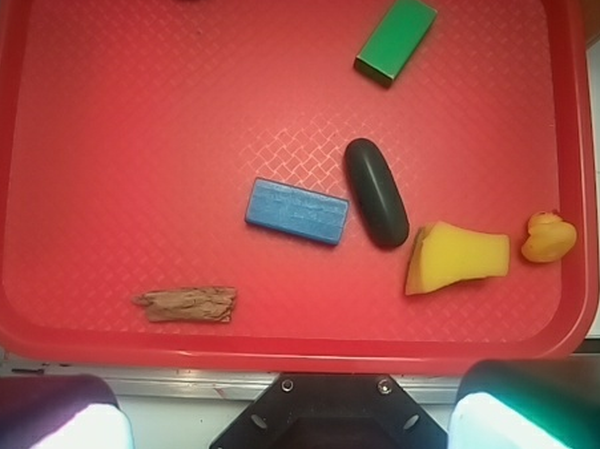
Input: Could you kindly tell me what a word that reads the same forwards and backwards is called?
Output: Such a word is called a palindrome.
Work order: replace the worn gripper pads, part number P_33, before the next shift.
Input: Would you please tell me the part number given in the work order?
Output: The part number given is P_33.
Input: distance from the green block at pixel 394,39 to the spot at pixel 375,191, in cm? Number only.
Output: 11.2
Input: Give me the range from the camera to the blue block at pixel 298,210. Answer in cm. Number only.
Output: 28.5
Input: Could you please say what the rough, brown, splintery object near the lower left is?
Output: A piece of wood or bark
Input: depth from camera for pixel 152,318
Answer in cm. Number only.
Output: 27.8
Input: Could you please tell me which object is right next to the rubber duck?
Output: The yellow sponge-like piece is right next to the rubber duck.
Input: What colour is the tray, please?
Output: The tray is red.
